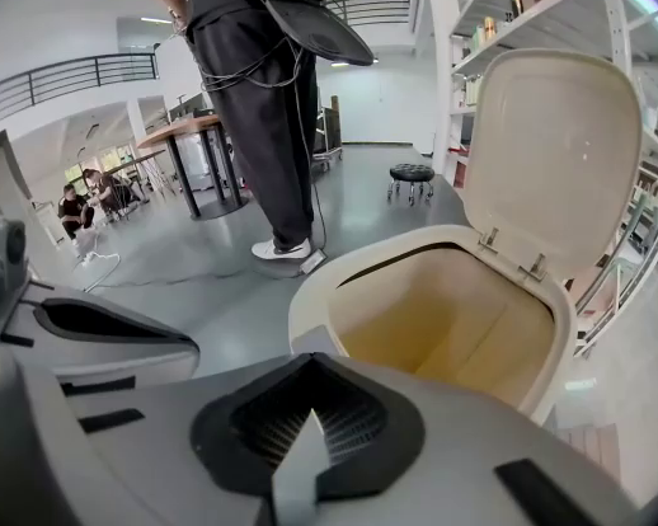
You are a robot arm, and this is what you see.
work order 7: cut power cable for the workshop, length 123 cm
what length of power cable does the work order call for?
it calls for 123 cm of power cable.
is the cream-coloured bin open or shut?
the bin is open.
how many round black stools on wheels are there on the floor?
just one
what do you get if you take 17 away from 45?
you get 28.
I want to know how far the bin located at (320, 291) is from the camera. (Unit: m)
0.16 m
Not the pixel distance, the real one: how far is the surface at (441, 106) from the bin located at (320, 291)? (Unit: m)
2.46 m
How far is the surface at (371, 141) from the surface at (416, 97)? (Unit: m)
1.57 m
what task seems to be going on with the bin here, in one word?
disposal
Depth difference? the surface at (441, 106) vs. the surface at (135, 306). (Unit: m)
0.89 m
